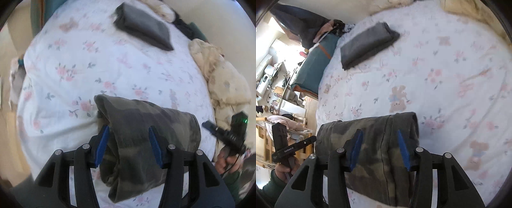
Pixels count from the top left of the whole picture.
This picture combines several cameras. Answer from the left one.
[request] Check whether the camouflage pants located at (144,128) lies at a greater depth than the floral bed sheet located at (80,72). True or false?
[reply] False
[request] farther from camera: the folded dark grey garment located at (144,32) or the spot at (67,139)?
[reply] folded dark grey garment located at (144,32)
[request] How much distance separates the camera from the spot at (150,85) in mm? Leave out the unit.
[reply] 275
